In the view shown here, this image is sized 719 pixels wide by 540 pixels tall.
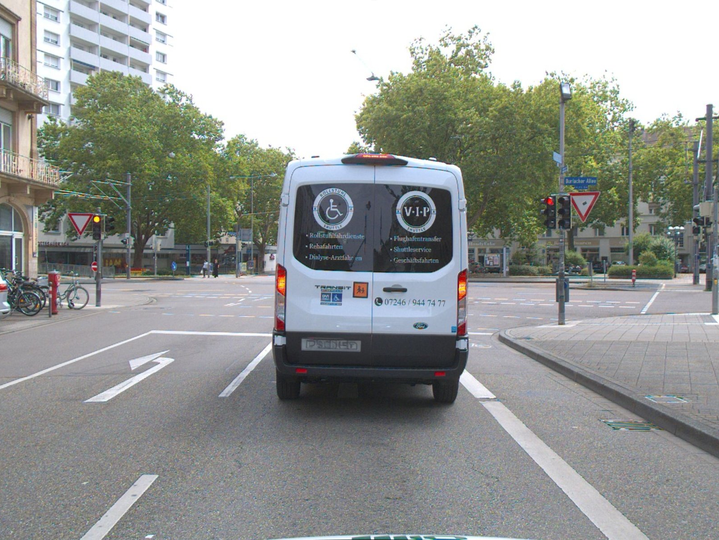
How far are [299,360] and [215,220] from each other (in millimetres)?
74596

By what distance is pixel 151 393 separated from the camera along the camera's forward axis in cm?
857

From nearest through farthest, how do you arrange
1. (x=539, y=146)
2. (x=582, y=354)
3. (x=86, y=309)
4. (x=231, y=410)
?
(x=231, y=410) → (x=582, y=354) → (x=86, y=309) → (x=539, y=146)

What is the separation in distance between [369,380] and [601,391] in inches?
117

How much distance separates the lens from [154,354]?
1244 centimetres

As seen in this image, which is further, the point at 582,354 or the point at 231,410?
the point at 582,354

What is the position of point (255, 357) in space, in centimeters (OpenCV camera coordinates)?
(-168, 133, 1172)

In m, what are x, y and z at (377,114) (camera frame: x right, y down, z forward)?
(1.53, -12.27, 60.28)

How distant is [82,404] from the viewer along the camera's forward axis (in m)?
7.97

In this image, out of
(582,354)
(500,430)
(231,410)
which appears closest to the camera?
(500,430)

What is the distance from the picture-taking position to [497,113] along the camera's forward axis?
57161 millimetres

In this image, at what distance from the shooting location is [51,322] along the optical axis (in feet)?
63.8

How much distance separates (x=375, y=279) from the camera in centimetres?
707

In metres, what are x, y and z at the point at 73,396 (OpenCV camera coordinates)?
(-3.36, 1.41, 8.57)

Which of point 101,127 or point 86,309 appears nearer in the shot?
point 86,309

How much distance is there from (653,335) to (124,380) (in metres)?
9.61

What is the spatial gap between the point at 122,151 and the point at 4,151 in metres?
47.6

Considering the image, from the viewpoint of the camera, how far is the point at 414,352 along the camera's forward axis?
23.1ft

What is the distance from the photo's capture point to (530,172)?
5731 centimetres

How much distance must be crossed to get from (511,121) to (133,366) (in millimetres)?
50272

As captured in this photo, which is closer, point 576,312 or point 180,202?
point 576,312

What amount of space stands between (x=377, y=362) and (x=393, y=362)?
0.17 metres

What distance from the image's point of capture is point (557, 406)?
793 centimetres
